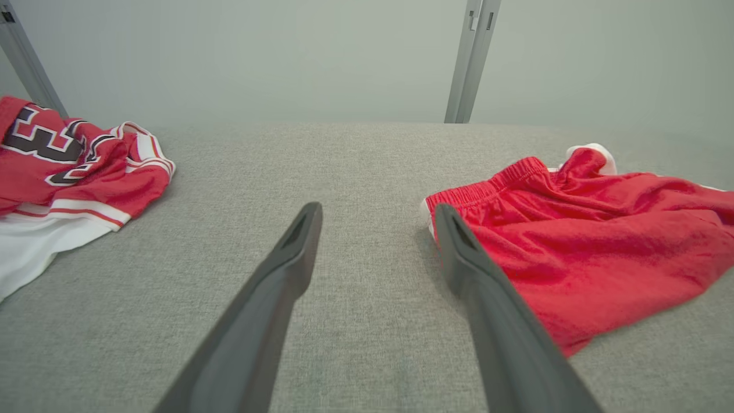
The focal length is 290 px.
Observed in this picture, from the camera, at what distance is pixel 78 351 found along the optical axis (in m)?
0.16

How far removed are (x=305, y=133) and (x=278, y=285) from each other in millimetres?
340

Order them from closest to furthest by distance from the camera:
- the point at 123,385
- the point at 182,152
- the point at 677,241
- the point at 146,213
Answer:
the point at 123,385 → the point at 677,241 → the point at 146,213 → the point at 182,152

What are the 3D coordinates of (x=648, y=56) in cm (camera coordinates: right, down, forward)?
(69.3, -36.9, 65.1)

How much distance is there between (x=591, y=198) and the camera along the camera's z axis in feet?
0.75

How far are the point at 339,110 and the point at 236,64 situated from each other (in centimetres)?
25.8

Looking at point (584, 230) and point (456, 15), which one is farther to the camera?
point (456, 15)

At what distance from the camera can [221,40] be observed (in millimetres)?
601

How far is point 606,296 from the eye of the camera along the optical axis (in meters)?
0.18

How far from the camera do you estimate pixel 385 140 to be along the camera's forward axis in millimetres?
370

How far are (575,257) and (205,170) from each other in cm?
34.5

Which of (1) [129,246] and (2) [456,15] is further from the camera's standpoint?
(2) [456,15]

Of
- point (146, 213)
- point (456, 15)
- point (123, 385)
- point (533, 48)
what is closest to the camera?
point (123, 385)

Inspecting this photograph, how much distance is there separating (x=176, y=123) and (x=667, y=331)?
91.8cm

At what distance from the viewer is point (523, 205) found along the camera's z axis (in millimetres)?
225

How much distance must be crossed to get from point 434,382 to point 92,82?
0.93 meters

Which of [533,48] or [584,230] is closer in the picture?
[584,230]

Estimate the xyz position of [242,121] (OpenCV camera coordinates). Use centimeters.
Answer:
(-31.8, -21.9, 71.7)

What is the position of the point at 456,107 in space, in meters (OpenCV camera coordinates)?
(0.233, -0.258, 0.727)

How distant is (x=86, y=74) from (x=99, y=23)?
0.437 ft

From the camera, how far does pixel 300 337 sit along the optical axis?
0.17 meters

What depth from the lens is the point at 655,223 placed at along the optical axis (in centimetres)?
19.4

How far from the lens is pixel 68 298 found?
0.609 feet
